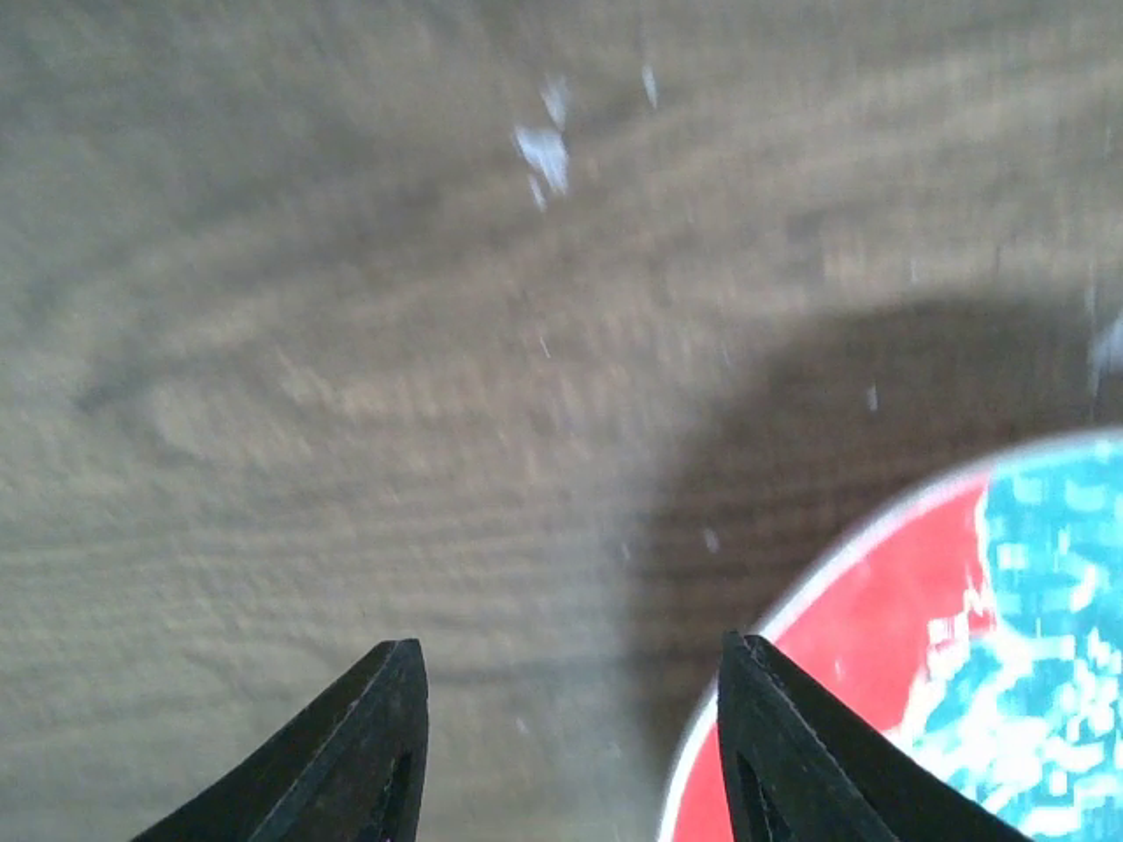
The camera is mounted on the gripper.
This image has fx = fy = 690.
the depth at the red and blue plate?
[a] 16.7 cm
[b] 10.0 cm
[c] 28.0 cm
[a] 16.7 cm
